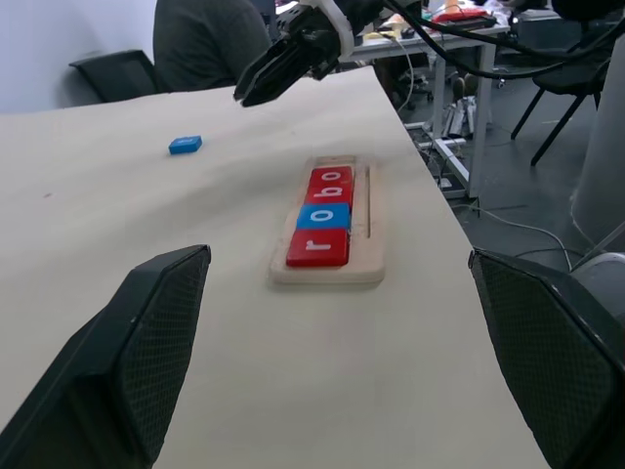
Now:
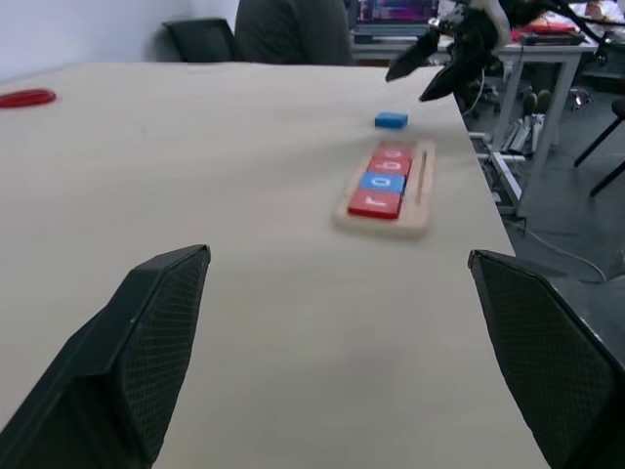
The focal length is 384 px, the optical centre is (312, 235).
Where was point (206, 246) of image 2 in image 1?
on the gripper
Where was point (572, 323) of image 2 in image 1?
on the gripper
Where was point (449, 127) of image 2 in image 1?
[387, 133]
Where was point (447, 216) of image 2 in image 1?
[404, 244]
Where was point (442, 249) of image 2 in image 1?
[406, 291]
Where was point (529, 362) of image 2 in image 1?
on the gripper
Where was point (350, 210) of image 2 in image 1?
[289, 262]
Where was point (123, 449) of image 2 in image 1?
on the gripper
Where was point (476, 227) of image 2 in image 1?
[438, 252]
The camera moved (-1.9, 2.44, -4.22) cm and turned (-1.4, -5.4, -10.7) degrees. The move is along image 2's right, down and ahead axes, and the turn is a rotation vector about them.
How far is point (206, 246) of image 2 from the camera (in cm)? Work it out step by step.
Match in image 1: it moves with the camera, so can't triangulate
Estimated depth: about 10.4 cm
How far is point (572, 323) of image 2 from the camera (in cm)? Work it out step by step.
Match in image 1: it moves with the camera, so can't triangulate
Estimated depth: about 6.3 cm
